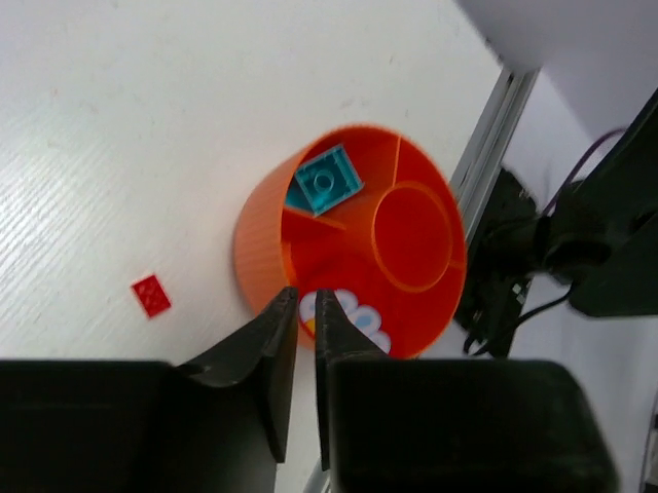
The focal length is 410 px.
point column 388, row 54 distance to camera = 0.40 m
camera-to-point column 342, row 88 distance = 0.37 m
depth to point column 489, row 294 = 0.44 m
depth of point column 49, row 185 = 0.24 m
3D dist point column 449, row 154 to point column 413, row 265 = 0.23 m
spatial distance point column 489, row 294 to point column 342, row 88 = 0.26 m
